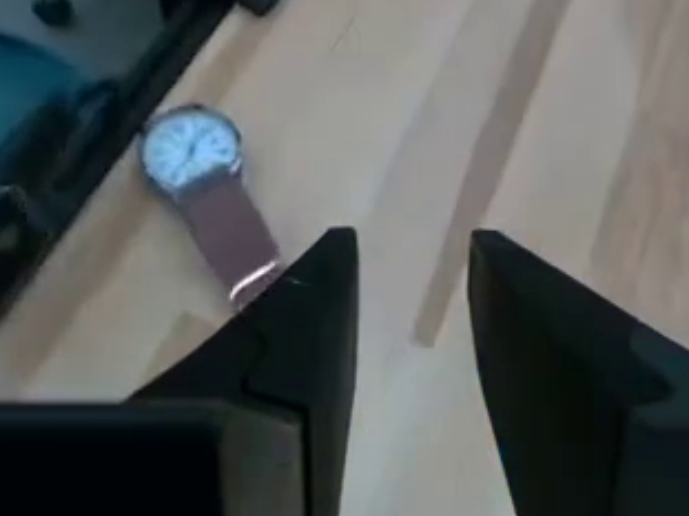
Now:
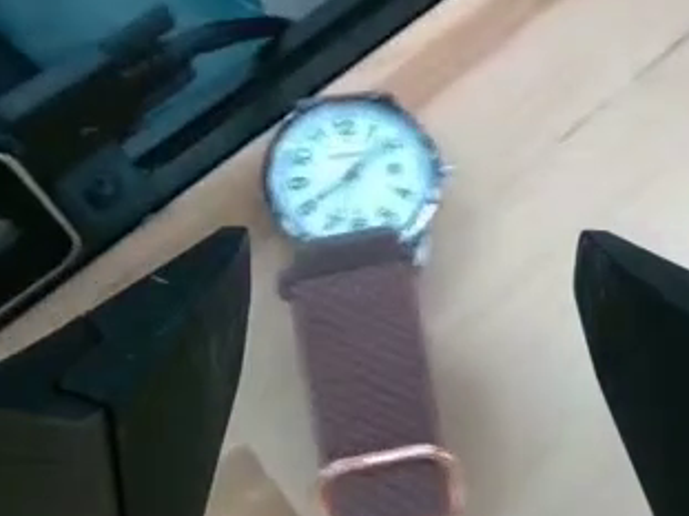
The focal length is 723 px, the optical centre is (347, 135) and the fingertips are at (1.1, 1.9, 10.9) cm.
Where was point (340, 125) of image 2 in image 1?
[175, 128]
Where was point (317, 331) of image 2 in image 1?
[200, 228]
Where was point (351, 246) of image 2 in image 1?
[203, 186]
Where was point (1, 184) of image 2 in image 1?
[8, 206]
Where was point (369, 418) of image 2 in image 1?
[245, 259]
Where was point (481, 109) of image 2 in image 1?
[251, 96]
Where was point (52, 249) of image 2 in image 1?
[37, 239]
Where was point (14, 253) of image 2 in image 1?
[18, 245]
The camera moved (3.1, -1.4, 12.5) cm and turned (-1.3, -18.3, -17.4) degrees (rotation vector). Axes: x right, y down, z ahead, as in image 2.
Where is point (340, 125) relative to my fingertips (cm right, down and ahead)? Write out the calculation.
Match in image 1: (175, 128)
Lens distortion: small
With the camera's turn undone = (175, 128) rotated by (1.3, 18.3, 17.4) degrees = (418, 97)
Parallax in x = 418 - 340 = 78 px
Pixels from centre = 418 - 347 = 71 px
Depth = (focal length * move right - pixels from centre * move ahead) / parallax = (723 * 3.1 - 71 * 12.5) / 78 = (2241.3 - 887.5) / 78 = 1353.8 / 78 = 17.4 cm
Right of the camera = (x - centre x) * depth / focal length = (340 - 347) * 17.4 / 723 = -0.2 cm
Down from the camera = (y - centre y) * depth / focal length = (125 - 135) * 17.4 / 723 = -0.2 cm
Offset = (right, down, depth) - fingertips = (-0.2, -0.2, 17.4) - (1.1, 1.9, 10.9) = (-1.3, -2.1, 6.5) cm
Between the fingers? no
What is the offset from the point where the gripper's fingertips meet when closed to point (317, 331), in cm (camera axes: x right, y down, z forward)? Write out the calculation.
Match in image 1: (200, 228)
Lens distortion: small
With the camera's turn undone = (200, 228) rotated by (1.3, 18.3, 17.4) degrees = (412, 197)
Parallax in y = 197 - 331 = -134 px
Pixels from centre = 197 - 135 = 62 px
Depth = (focal length * move down - pixels from centre * move ahead) / parallax = (723 * (-1.4) - 62 * 12.5) / (-134) = (-1012.2 - 775) / (-134) = -1787.2 / (-134) = 13.3 cm
Right of the camera = (x - centre x) * depth / focal length = (317 - 347) * 13.3 / 723 = -0.6 cm
Down from the camera = (y - centre y) * depth / focal length = (331 - 135) * 13.3 / 723 = 3.6 cm
Offset = (right, down, depth) - fingertips = (-0.6, 3.6, 13.3) - (1.1, 1.9, 10.9) = (-1.7, 1.7, 2.4) cm
Between the fingers? no
